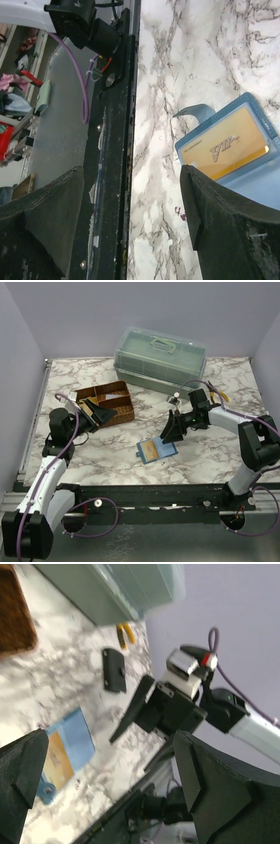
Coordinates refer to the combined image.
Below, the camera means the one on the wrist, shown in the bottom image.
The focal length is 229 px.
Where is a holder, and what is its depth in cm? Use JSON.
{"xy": [75, 739], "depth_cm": 43.1}
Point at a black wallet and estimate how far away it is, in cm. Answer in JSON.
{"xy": [114, 669], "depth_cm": 56.0}
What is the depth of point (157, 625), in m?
0.88
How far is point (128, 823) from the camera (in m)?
0.56
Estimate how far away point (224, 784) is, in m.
0.08
